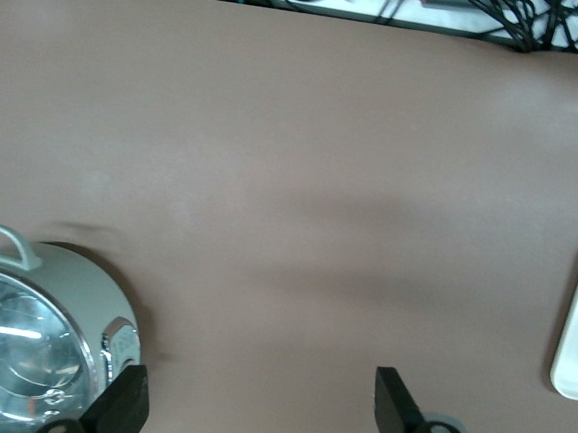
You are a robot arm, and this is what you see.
**do i go right to grab the cooker at [33, 327]? (Y/N)**
N

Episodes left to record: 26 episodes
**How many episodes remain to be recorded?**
There are 26 episodes left to record.

**how far ahead of the gripper tips is the cooker at [33, 327] along its axis
Report lengths in cm. Reply in plain English.**
To be level with the cooker at [33, 327], the gripper must still advance 28.6 centimetres.

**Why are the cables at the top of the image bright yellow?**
The cables at the top of the image are black, not bright yellow.

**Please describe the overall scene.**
A plain, brownish-beige surface fills most of the view, with a pale, rounded appliance with a handle partly visible at the lower left. Two black gripper fingers extend in from the bottom edge, and part of a white object appears at the right edge. Dark cables are gathered at the upper right, beyond the edge of the surface.

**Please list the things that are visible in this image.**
A pale appliance, black gripper fingers, dark cables, a white object and a plain surface.

